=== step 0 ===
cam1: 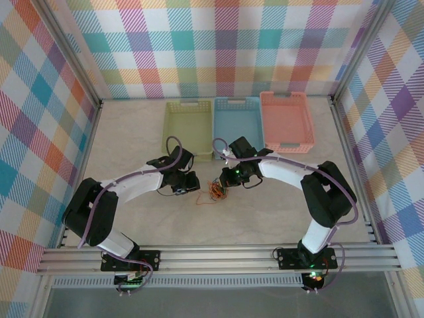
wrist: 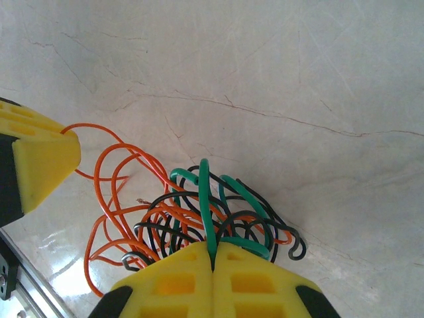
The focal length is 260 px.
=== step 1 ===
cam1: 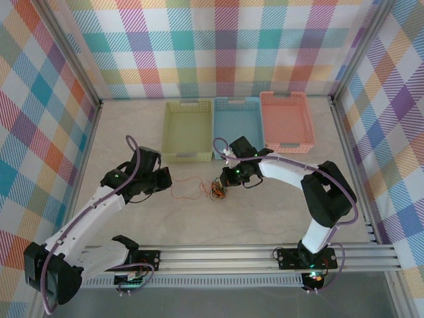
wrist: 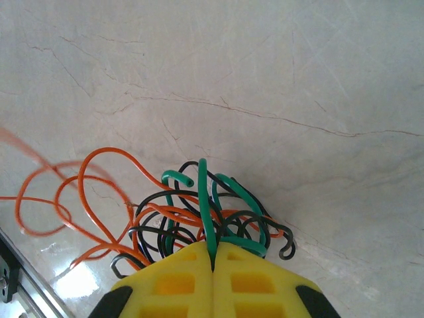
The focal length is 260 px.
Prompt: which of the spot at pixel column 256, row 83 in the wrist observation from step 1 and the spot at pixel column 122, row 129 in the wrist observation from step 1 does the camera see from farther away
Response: Probably the spot at pixel column 122, row 129 in the wrist observation from step 1.

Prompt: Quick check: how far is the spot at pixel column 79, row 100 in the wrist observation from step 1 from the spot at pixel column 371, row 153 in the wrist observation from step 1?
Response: They're about 19.4cm apart.

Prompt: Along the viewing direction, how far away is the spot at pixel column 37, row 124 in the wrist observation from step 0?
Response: Somewhere near 13.2cm.

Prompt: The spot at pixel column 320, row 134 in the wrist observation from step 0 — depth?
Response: 11.4cm or so.

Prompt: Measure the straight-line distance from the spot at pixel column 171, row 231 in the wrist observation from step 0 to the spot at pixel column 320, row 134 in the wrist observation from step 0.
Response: Roughly 7.9cm in a straight line.

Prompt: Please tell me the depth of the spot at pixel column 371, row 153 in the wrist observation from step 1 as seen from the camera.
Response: Looks like 10.5cm.

